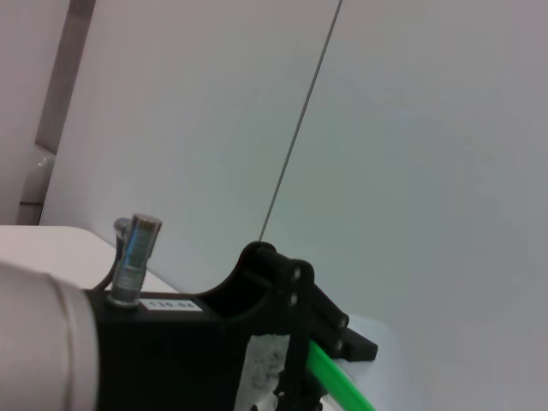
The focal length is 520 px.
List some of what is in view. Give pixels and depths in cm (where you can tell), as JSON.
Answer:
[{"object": "metal cable plug", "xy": [133, 257]}, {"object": "green strip", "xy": [338, 387]}, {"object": "panelled wall", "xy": [428, 128], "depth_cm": 46.4}]

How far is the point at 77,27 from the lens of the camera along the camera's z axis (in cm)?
79.6

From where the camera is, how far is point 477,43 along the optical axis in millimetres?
439

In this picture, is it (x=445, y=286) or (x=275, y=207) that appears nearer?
(x=445, y=286)

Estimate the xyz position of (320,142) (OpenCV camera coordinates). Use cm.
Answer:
(4.2, -6.6, 53.2)

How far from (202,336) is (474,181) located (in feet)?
1.137

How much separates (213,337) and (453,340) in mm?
347

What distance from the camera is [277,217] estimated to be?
1.859 ft

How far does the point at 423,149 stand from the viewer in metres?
0.467

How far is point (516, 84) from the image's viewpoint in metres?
0.422

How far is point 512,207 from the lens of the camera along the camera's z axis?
0.425 metres

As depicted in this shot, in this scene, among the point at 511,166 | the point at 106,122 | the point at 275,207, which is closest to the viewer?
the point at 511,166

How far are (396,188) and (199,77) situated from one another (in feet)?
0.975

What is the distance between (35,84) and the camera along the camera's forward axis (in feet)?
2.525

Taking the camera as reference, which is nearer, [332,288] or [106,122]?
[332,288]

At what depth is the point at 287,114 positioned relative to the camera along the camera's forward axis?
55.7cm

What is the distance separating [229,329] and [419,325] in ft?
1.133

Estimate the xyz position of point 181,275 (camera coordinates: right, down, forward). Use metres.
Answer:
(-0.124, 0.087, 0.657)
